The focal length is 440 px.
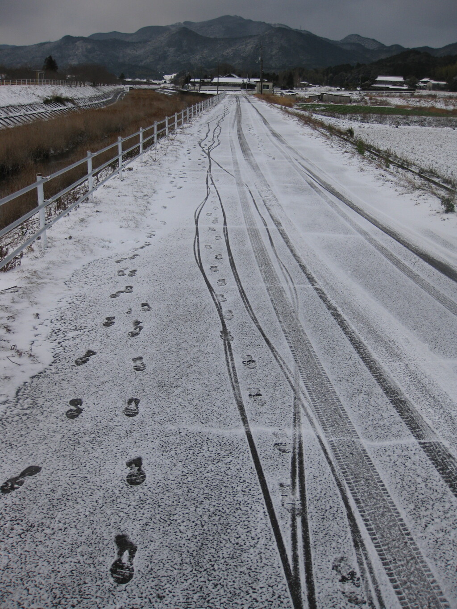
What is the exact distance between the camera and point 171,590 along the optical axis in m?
2.10

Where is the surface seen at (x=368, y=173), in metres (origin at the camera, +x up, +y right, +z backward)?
(3.73, 3.97, -12.62)

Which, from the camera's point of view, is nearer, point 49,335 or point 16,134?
point 49,335

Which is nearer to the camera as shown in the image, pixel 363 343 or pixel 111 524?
pixel 111 524

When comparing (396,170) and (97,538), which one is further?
(396,170)

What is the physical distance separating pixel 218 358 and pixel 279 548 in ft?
6.13

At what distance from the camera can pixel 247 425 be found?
315 centimetres

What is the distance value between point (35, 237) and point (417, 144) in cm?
1980

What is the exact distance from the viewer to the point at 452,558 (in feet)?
7.48

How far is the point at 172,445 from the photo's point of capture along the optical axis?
2957 mm

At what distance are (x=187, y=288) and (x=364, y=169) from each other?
9649 millimetres

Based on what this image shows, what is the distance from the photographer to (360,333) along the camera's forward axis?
446cm

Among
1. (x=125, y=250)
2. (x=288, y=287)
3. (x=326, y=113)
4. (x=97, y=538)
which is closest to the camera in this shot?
(x=97, y=538)

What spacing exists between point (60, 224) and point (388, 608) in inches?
282

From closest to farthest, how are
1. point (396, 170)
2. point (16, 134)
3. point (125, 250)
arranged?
point (125, 250) → point (396, 170) → point (16, 134)

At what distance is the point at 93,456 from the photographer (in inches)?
112

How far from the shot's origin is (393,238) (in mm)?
7406

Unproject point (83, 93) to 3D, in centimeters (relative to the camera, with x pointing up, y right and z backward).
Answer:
(3659, -2515, -7719)

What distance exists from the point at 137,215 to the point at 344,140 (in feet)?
46.0

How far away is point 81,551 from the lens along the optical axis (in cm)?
225

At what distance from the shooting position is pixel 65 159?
19.8m

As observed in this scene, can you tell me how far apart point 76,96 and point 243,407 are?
79.3m

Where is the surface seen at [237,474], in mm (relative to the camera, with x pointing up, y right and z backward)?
(-1049, 56, -2742)
